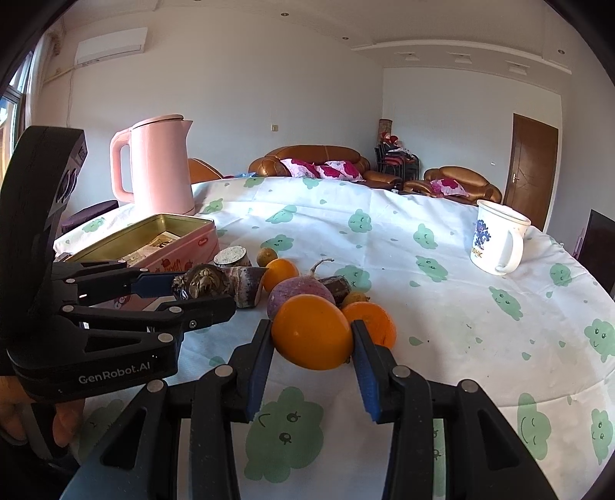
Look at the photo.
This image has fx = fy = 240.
Give me the range from the camera to the point at (x=358, y=124).
3.624 m.
What's the z-distance of the point at (x=156, y=387) from the camera?
0.061 m.
What depth would a depth sensor at the camera report for the point at (x=128, y=378)?
0.063 m.
Compute the depth of the point at (x=273, y=75) in camera coordinates.
2.302 m.
What distance is the point at (x=350, y=343) from the camera at?
0.105 m.
Tell me the distance from the camera to the point at (x=479, y=308).
0.215 m.
